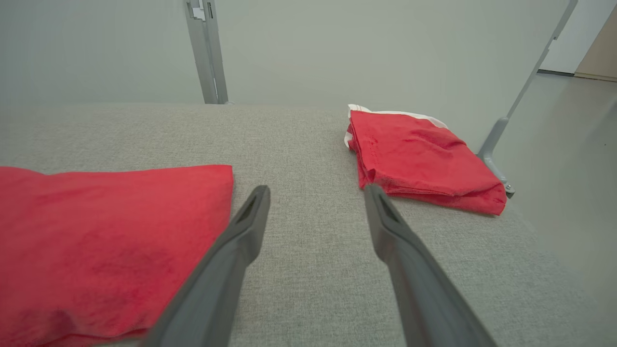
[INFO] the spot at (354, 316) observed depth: 17 centimeters
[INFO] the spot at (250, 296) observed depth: 18 centimeters
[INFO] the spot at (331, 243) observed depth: 21 centimeters
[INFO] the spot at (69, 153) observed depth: 27 centimeters
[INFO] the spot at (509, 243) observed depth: 24 centimeters
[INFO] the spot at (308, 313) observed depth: 17 centimeters
